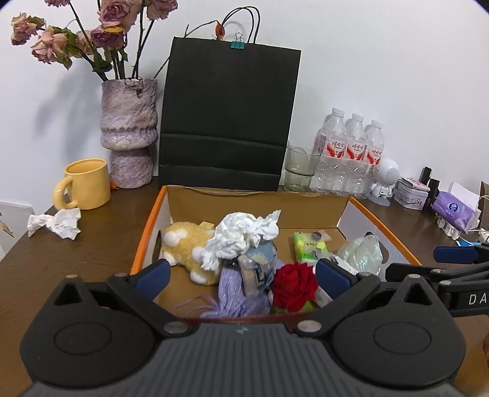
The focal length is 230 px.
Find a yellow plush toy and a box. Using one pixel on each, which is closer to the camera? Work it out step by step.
Yellow plush toy: pixel (185, 240), depth ≈ 26.1 cm
Box: pixel (345, 219), depth ≈ 40.1 cm
Depths: 26.1 < 40.1
Answer: yellow plush toy
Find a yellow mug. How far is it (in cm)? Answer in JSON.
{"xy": [87, 183], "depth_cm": 34.8}
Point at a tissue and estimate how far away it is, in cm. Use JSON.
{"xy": [63, 223], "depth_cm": 29.5}
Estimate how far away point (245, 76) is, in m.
0.39
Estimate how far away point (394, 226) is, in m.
0.47
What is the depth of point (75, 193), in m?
0.34
